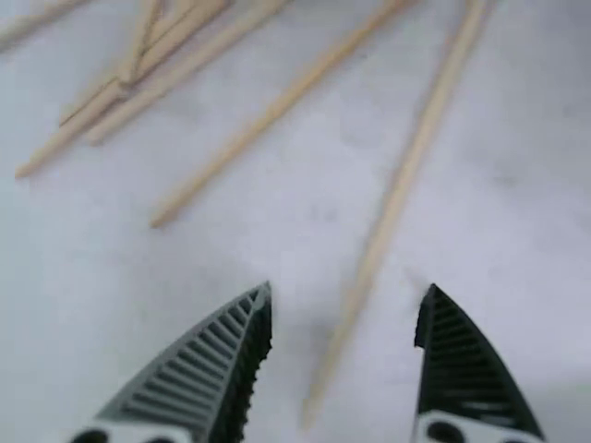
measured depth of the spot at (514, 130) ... 6 inches.
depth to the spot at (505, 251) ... 6 inches.
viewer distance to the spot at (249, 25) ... 6 inches.
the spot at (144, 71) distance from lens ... 7 inches.
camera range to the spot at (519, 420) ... 3 inches.
